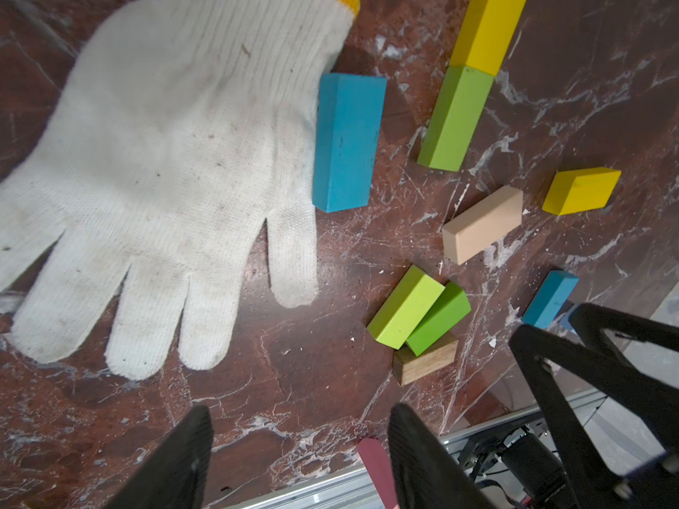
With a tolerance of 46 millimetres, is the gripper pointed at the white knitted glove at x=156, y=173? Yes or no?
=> No.
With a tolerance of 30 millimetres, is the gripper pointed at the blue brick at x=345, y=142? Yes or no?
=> No.
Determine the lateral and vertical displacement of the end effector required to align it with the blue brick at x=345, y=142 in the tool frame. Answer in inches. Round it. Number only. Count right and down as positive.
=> (1, -3)
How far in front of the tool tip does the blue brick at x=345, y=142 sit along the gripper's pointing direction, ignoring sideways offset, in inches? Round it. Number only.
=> 3
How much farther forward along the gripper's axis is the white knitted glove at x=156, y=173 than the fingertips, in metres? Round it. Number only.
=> 0.06
